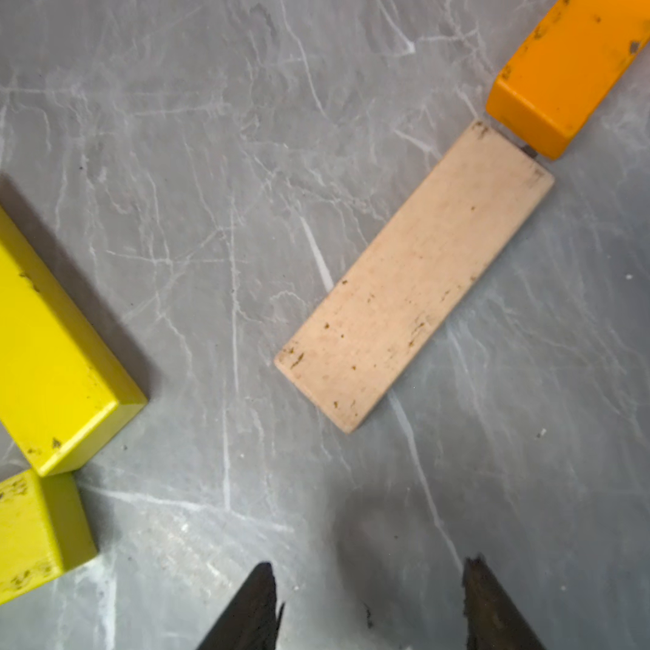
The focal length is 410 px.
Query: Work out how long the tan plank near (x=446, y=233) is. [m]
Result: 0.09
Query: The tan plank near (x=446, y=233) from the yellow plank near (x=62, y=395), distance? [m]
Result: 0.12
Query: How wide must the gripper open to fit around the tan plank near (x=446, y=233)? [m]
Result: 0.03
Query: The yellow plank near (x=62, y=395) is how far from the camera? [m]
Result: 0.12
